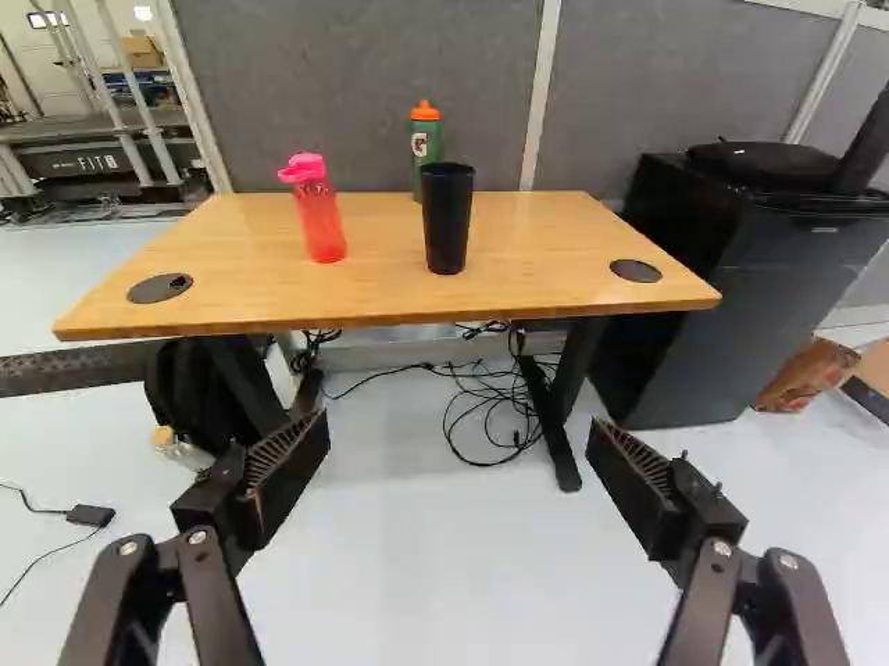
**Provide the 3D position vector of the black cup in the camera's frame, axes x right, y down, z forward, in metres.**
-0.017, -0.245, 0.484

